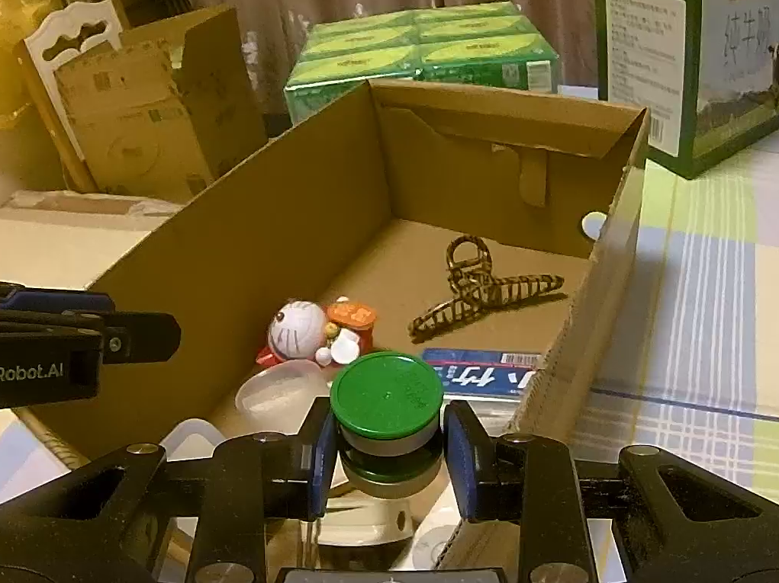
true width of the green lid at column 390, row 394 - 27 mm.
the cardboard box at column 703, row 26 depth from viewpoint - 382 mm.
